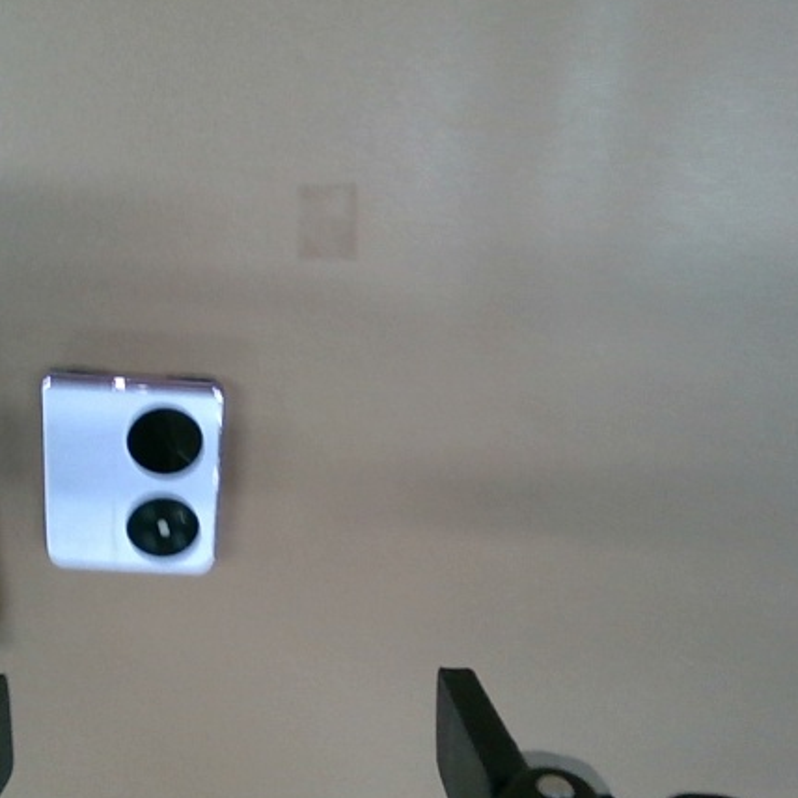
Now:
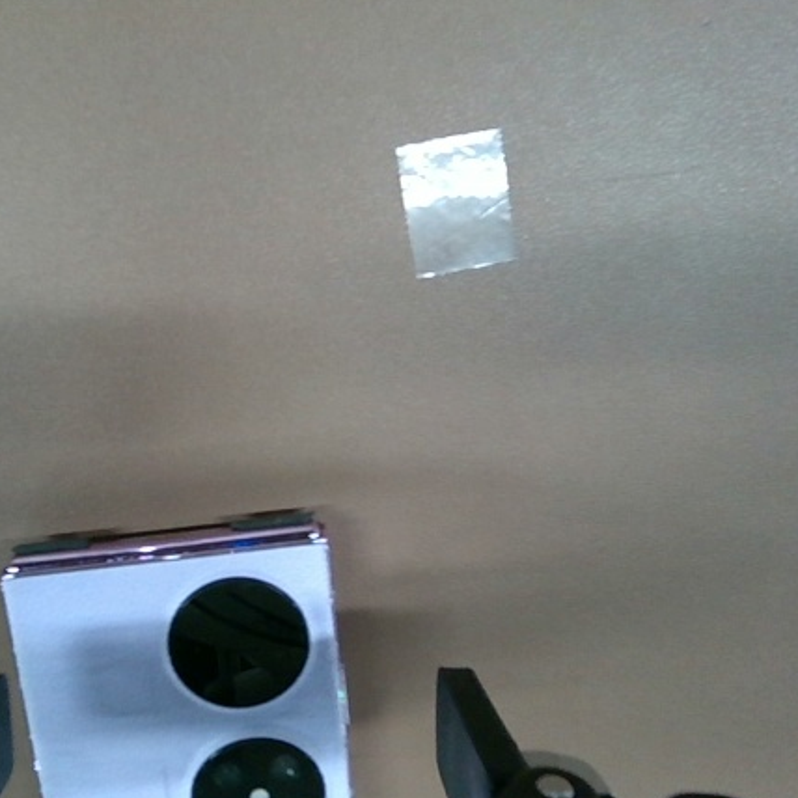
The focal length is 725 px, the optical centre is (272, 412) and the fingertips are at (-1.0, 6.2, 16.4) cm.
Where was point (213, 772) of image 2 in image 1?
[140, 510]
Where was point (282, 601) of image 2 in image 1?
[192, 423]
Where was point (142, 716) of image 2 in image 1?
[106, 472]
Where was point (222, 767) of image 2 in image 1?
[146, 507]
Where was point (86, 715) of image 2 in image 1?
[76, 466]
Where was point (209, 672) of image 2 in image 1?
[145, 453]
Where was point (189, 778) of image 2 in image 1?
[126, 510]
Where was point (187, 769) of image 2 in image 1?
[125, 504]
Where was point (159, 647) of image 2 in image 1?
[121, 435]
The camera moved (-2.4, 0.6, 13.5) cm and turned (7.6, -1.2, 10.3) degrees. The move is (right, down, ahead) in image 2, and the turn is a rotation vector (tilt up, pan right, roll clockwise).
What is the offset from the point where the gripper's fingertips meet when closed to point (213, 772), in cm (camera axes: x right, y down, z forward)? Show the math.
In image 1: (140, 510)
Lens distortion: small
Without the rotation = (140, 510) rotated by (-7.6, 1.2, -10.3) degrees = (181, 631)
Shift in y = 631 − 772 = -141 px
Pixels from centre = 631 − 412 = 219 px
Depth = (focal length × move down − pixels from centre × move ahead) / shift = (725 × 0.6 − 219 × 13.5) / (-141) = (435 − 2956.5) / (-141) = -2521.5 / (-141) = 17.9 cm
Right of the camera = (x − centre x) × depth / focal length = (213 − 272) × 17.9 / 725 = -1.5 cm
Down from the camera = (y − centre y) × depth / focal length = (772 − 412) × 17.9 / 725 = 8.9 cm
Offset = (right, down, depth) − fingertips = (-1.5, 8.9, 17.9) − (-1.0, 6.2, 16.4) = (-0.5, 2.7, 1.5) cm
If I closed now, would that point be between the fingertips? no
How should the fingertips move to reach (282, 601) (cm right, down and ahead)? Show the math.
In image 1: (192, 423)
Lens distortion: small
Without the rotation = (192, 423) rotated by (-7.6, 1.2, -10.3) degrees = (218, 532)
Shift in y = 532 − 601 = -69 px
Pixels from centre = 532 − 412 = 120 px
Depth = (focal length × move down − pixels from centre × move ahead) / shift = (725 × 0.6 − 120 × 13.5) / (-69) = (435 − 1620) / (-69) = -1185 / (-69) = 17.2 cm
Right of the camera = (x − centre x) × depth / focal length = (282 − 272) × 17.2 / 725 = 0.2 cm
Down from the camera = (y − centre y) × depth / focal length = (601 − 412) × 17.2 / 725 = 4.5 cm
Offset = (right, down, depth) − fingertips = (0.2, 4.5, 17.2) − (-1.0, 6.2, 16.4) = (1.2, -1.7, 0.8) cm
If I closed now, would that point be between the fingertips? maybe
